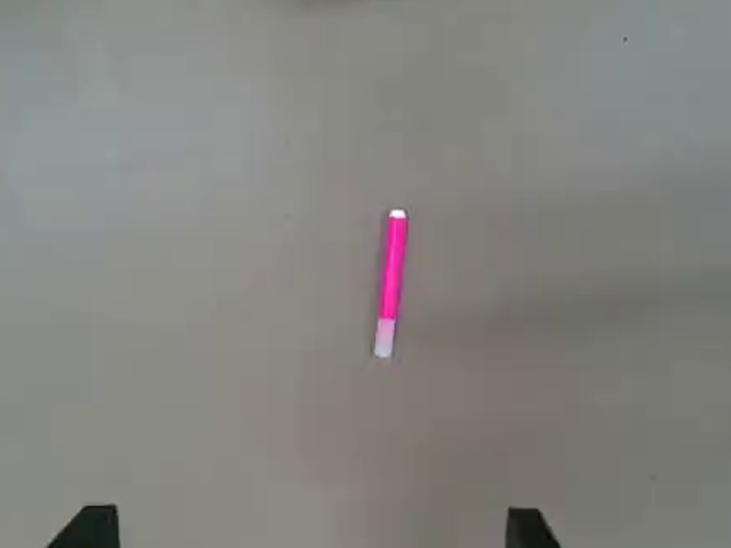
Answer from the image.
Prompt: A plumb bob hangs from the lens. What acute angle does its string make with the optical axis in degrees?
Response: 9°

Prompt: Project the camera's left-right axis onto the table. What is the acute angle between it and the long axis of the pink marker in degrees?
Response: 84°

